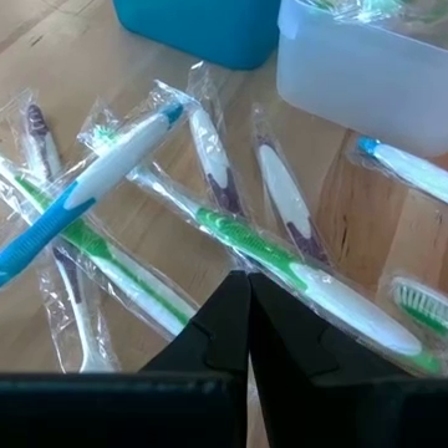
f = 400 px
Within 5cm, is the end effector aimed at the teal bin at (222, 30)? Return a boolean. False
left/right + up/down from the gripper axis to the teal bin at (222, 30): Left 0.3cm; up 8.4cm.
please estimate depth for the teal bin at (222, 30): Approximately 23.7cm.
